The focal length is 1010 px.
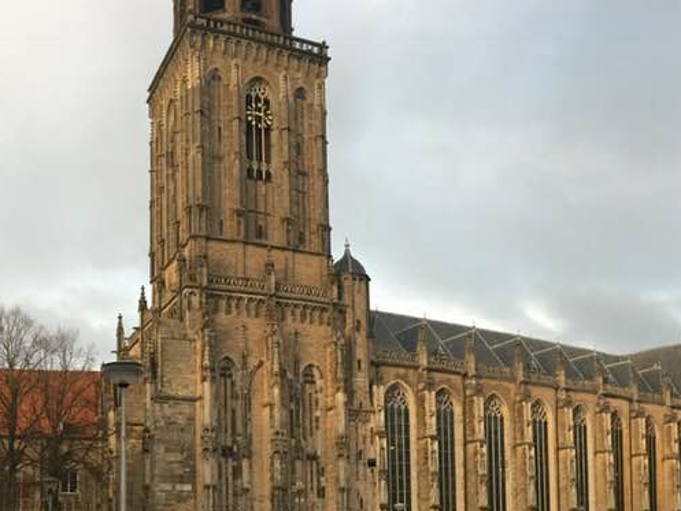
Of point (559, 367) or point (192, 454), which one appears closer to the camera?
point (192, 454)

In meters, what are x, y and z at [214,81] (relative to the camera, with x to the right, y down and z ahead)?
(-7.55, -10.39, 62.11)

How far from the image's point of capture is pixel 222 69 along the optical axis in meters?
62.3

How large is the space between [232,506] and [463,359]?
25247 mm

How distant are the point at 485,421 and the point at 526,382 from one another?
508cm

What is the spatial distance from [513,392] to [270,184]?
25.4 metres

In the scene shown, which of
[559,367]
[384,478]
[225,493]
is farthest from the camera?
[559,367]

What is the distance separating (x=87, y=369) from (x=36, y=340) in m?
3.10

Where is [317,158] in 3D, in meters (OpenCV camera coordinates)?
(-1.45, -6.08, 64.54)

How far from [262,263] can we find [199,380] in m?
8.69

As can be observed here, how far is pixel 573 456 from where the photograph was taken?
76.3m

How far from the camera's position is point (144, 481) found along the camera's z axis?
55.4 meters

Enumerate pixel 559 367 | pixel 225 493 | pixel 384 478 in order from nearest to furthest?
1. pixel 225 493
2. pixel 384 478
3. pixel 559 367

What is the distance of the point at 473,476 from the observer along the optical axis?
69.2m

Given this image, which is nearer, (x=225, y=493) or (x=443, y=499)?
(x=225, y=493)

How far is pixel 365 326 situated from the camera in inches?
2503

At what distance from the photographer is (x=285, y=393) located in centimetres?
5724

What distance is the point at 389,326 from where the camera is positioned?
73.3 m

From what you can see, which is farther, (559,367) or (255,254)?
(559,367)

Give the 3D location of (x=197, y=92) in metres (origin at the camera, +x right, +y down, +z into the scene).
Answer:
(-8.37, -9.54, 60.85)

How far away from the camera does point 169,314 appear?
5962 centimetres

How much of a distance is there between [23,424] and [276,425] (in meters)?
20.2

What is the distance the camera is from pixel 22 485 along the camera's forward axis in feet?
200
